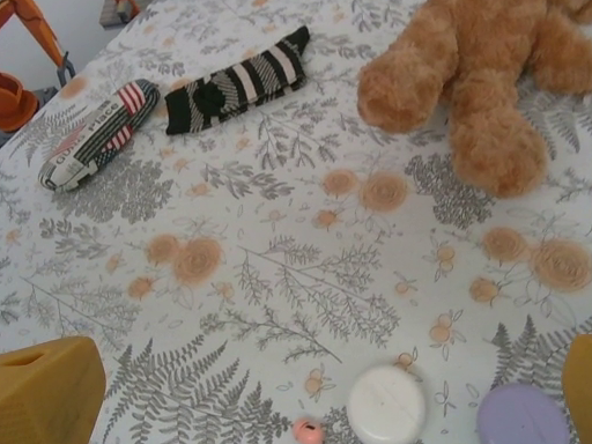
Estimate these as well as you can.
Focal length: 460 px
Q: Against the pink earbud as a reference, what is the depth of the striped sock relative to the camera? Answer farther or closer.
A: farther
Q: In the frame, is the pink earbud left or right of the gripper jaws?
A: left
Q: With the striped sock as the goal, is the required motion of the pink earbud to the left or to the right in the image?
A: left
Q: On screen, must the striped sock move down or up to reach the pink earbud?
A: down
